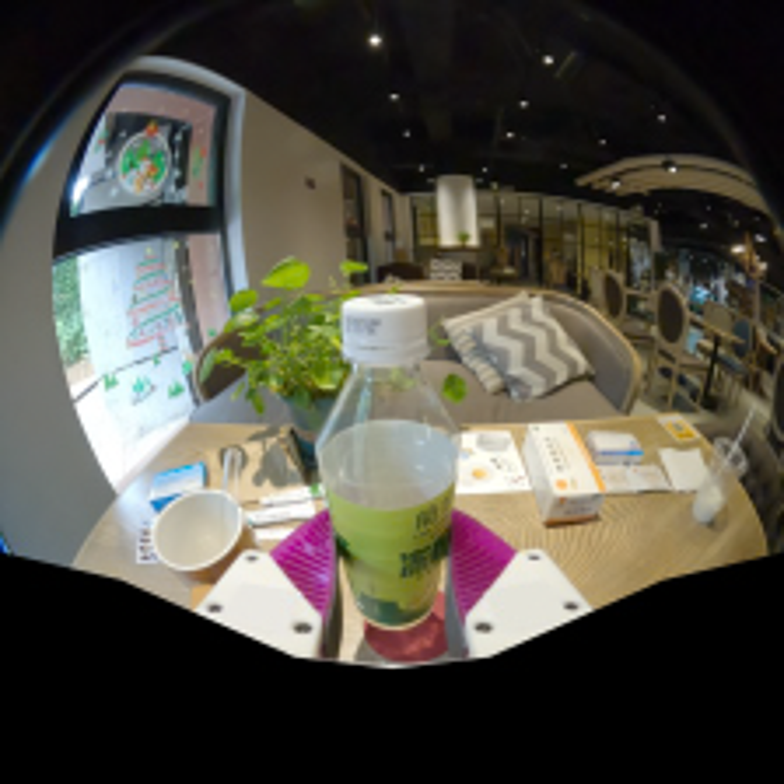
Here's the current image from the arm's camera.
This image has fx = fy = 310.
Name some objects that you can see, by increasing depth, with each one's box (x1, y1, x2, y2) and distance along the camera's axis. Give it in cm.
- white paper bowl: [150, 490, 252, 581]; 20.9 cm
- white orange box: [522, 424, 606, 525]; 29.6 cm
- white paper sheet: [598, 466, 672, 494]; 34.9 cm
- green potted plant: [200, 256, 466, 466]; 36.7 cm
- white paper sheet: [455, 430, 532, 494]; 43.4 cm
- gray sofa: [192, 280, 640, 424]; 95.6 cm
- gray zigzag pillow: [472, 298, 592, 399]; 107.0 cm
- wooden chair: [192, 332, 259, 402]; 118.9 cm
- wooden chair: [602, 270, 654, 346]; 215.1 cm

